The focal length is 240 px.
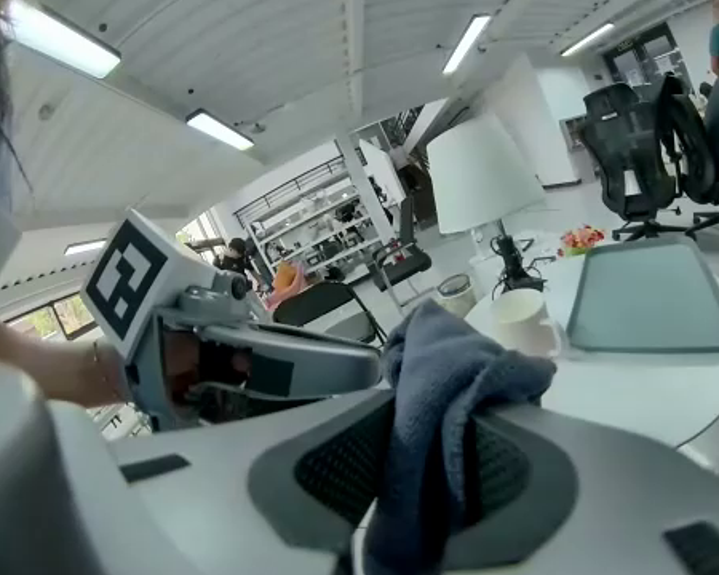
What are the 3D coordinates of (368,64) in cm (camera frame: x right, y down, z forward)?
(-3.3, -279.1, 237.4)

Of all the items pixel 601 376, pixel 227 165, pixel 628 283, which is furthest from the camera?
pixel 227 165

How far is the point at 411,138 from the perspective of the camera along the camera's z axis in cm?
491.0

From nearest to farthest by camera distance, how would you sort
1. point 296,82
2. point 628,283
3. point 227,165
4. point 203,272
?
point 203,272
point 628,283
point 296,82
point 227,165

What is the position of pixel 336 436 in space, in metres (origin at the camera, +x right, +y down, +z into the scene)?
(-0.008, 0.043, 0.066)

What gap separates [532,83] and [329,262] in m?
4.879

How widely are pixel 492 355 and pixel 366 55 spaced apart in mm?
3491

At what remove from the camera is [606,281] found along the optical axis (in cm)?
29.9

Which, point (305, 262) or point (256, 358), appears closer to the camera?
point (256, 358)

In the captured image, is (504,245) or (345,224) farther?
(345,224)

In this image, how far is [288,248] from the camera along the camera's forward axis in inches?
164.44

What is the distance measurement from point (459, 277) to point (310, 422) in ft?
5.555

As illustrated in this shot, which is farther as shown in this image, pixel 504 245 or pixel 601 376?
pixel 504 245

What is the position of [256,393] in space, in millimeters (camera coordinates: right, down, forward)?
(-55, 55, 122)

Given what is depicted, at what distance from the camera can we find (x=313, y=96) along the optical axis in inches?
105.67

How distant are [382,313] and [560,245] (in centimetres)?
182.8

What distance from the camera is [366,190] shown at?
3.769 metres

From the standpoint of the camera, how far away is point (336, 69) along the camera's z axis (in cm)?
232.5

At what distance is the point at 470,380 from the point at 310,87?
357.2 cm

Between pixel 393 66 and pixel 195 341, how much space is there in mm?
3827

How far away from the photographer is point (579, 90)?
7.835 ft

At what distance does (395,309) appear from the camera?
244.8 centimetres

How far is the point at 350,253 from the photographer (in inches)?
157.09
